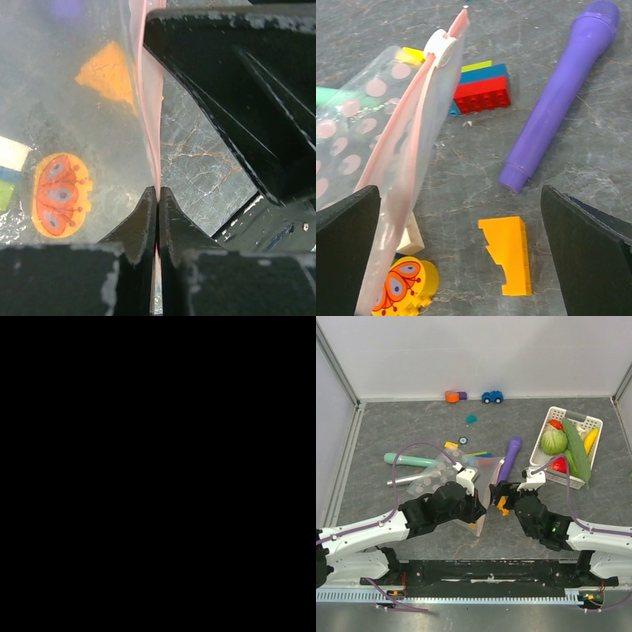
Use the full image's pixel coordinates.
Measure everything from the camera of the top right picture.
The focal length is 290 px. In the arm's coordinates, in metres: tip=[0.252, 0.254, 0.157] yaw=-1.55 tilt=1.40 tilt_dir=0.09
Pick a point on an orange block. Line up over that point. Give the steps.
Orange block: at (507, 253)
Going straight down, the gripper lands at: (507, 238)
Gap right in the image ≈ -0.001 m
Gap up in the image ≈ -0.012 m
Image right, in the arm's axes = (cos(yaw), sin(yaw)) = (cos(-1.55), sin(-1.55)) = (0.021, -1.000)
Image up, in the arm's axes = (-sin(yaw), cos(yaw)) = (1.000, 0.021)
Move = gap right * image right + gap up * image up = -0.001 * (0.021, -1.000) + (-0.012) * (1.000, 0.021) = (-0.012, 0.001) m
Goal = tip + move = (0.252, 0.254) + (-0.012, 0.001) = (0.240, 0.255) m
Distance to move = sqrt((-0.012)^2 + 0.001^2) = 0.012 m
Lined up before moving (within 0.02 m)? 0.012 < 0.02, so yes
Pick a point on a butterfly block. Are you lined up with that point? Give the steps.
Butterfly block: at (406, 285)
Going straight down, the gripper lands at: (507, 238)
Gap right in the image ≈ -0.096 m
Gap up in the image ≈ -0.036 m
Image right, in the arm's axes = (cos(yaw), sin(yaw)) = (cos(-1.55), sin(-1.55)) = (0.021, -1.000)
Image up, in the arm's axes = (-sin(yaw), cos(yaw)) = (1.000, 0.021)
Move = gap right * image right + gap up * image up = -0.096 * (0.021, -1.000) + (-0.036) * (1.000, 0.021) = (-0.038, 0.095) m
Goal = tip + move = (0.252, 0.254) + (-0.038, 0.095) = (0.214, 0.349) m
Distance to move = sqrt((-0.038)^2 + 0.095^2) = 0.102 m
Lined up (within 0.02 m)? 0.102 >= 0.02, so no
